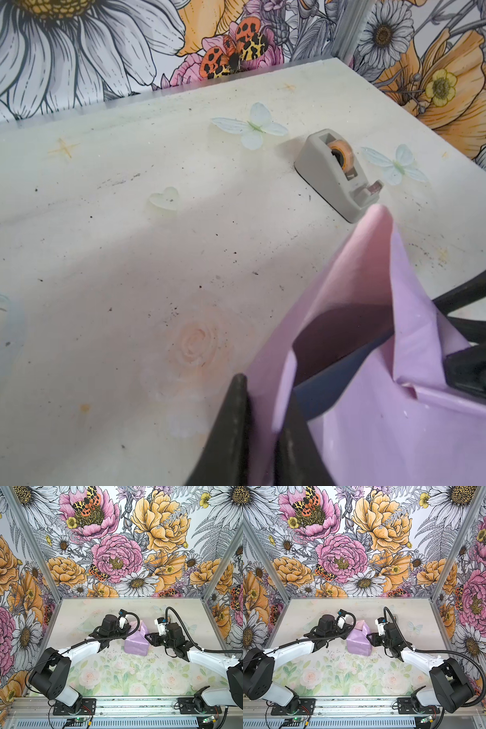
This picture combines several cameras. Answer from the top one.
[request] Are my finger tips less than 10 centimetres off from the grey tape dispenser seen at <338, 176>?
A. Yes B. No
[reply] B. No
